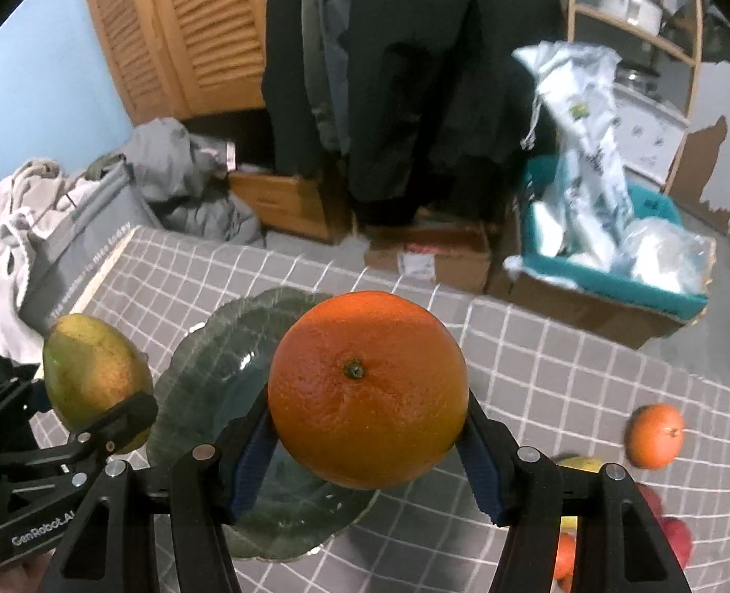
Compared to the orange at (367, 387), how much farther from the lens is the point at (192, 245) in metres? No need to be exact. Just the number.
0.33

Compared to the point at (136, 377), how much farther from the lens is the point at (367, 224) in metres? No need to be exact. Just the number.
0.66

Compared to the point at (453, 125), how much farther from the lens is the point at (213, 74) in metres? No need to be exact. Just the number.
0.08

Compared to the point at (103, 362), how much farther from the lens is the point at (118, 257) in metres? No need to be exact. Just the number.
0.32

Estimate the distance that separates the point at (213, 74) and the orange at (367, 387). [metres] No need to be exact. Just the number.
0.82

